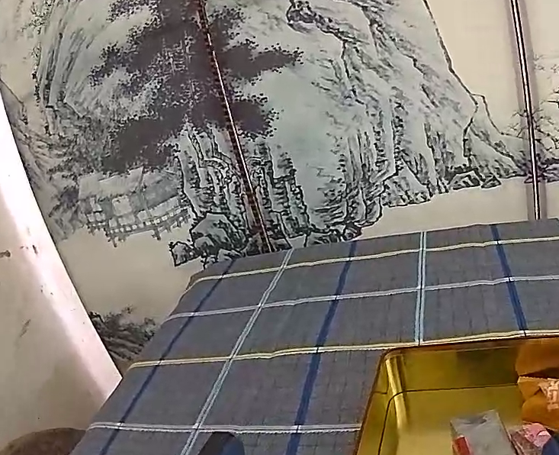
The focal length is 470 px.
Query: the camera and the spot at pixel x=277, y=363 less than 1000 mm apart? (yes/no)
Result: Yes
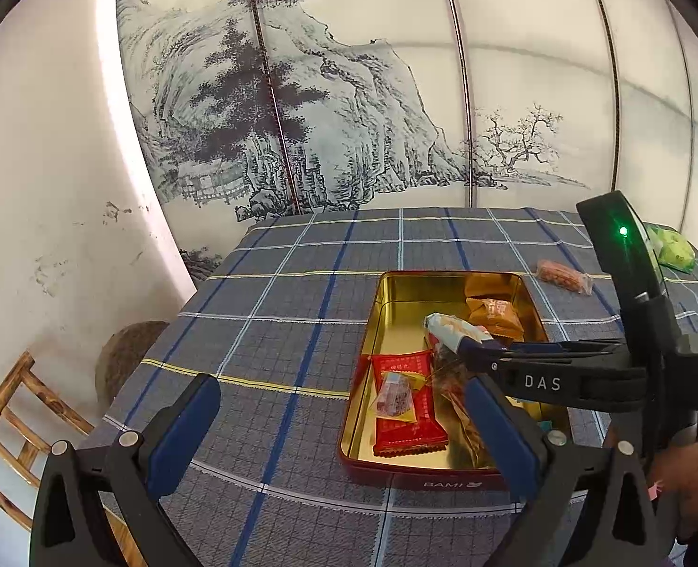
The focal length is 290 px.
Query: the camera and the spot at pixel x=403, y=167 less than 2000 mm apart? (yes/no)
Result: Yes
